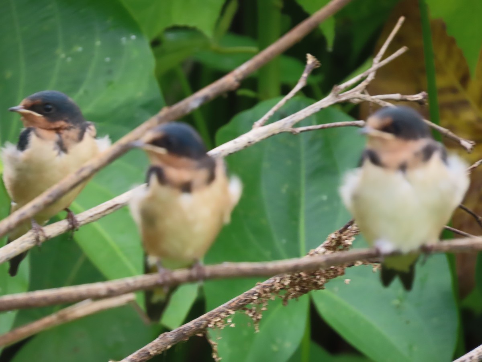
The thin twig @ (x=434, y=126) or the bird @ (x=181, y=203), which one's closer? the bird
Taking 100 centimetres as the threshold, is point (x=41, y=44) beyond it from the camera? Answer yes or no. no
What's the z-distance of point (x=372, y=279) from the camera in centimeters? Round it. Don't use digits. seventy-three centimetres
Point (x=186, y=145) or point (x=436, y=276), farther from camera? point (x=436, y=276)
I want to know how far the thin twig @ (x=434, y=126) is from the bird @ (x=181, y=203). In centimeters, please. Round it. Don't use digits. twenty centimetres
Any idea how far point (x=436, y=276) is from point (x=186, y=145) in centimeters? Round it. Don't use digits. thirty-five centimetres
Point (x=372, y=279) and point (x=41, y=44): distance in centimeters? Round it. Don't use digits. thirty-one centimetres
